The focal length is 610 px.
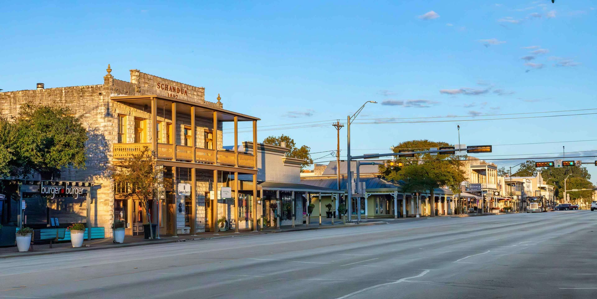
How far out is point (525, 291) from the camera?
11.4 metres

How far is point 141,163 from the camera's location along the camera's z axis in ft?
100

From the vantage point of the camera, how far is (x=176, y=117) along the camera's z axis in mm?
37406

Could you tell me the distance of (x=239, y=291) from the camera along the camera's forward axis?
1138cm

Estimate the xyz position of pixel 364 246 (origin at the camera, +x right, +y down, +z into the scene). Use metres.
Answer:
(2.52, 3.72, 23.33)

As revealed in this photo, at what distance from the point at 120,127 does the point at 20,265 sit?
55.3 feet

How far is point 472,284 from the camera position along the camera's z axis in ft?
40.1

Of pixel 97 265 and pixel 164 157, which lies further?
pixel 164 157

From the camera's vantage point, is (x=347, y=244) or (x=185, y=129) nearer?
(x=347, y=244)

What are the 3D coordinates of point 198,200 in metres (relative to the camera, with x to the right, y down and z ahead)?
(-6.37, 3.21, 38.59)

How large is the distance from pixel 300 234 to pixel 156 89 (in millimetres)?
12327

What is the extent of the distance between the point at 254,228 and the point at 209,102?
9.25 m

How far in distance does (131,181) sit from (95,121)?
4941 mm

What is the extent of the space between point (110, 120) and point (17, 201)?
6.95 meters

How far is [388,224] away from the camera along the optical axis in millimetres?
49688

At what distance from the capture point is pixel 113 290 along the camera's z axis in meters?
11.7

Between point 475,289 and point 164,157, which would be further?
point 164,157

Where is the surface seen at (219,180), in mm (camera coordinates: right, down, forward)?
(-5259, 2085, 40562)

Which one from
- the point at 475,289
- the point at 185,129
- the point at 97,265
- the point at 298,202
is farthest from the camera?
the point at 298,202

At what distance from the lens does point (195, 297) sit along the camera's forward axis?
35.2 feet

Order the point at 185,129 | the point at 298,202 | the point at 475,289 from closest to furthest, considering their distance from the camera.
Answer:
the point at 475,289 → the point at 185,129 → the point at 298,202

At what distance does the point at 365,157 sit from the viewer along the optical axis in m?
49.8

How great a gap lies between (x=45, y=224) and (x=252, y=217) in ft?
44.9
